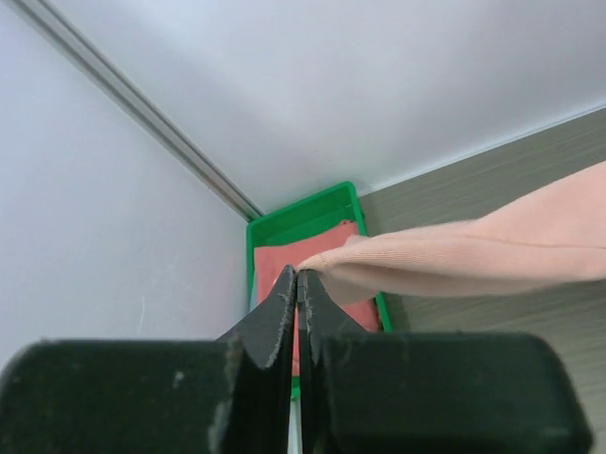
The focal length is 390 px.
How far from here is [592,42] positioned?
58.2cm

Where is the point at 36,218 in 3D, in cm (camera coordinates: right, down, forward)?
(-28.1, -0.9, 41.4)

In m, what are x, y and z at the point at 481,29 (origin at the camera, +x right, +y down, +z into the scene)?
(0.257, -0.286, 0.557)

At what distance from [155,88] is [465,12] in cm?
46.4

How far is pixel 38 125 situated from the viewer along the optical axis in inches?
17.68

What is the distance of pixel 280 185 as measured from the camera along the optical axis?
2.624 feet

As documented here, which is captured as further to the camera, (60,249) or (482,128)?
(482,128)

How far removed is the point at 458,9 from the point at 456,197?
12.31 inches

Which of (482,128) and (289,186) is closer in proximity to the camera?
(482,128)

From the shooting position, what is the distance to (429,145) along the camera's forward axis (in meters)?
0.733

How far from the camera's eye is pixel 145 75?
1.908ft

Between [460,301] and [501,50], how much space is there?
391 millimetres

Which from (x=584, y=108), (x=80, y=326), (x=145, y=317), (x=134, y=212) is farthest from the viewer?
(x=584, y=108)

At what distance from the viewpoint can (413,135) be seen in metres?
0.710

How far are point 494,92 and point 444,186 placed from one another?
18.2cm

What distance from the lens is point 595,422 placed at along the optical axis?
18.49 inches

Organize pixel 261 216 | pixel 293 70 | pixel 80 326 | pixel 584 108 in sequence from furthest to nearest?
pixel 261 216
pixel 584 108
pixel 293 70
pixel 80 326

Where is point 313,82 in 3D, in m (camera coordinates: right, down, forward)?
(0.016, -0.226, 0.612)

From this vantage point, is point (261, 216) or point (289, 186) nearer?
point (289, 186)

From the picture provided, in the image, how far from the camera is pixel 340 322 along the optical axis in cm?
9.2

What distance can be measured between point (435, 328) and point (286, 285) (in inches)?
21.85

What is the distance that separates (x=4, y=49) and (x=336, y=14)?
1.313 ft

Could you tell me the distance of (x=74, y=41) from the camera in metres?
0.510
